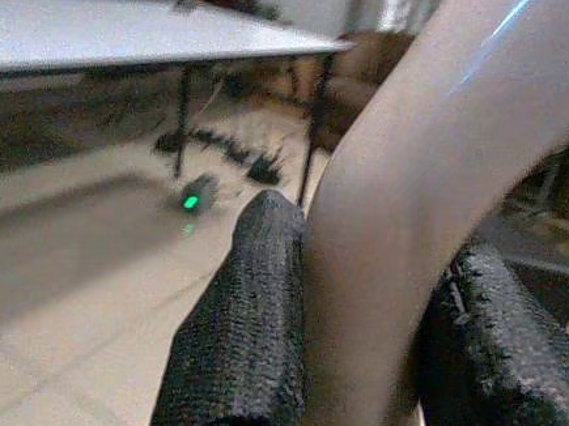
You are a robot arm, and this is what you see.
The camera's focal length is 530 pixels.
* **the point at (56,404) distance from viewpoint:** 988 millimetres
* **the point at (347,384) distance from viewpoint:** 76 millimetres
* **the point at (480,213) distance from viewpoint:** 68 millimetres
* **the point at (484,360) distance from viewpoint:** 60 millimetres
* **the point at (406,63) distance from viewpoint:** 72 millimetres
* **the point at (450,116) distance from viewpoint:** 65 millimetres
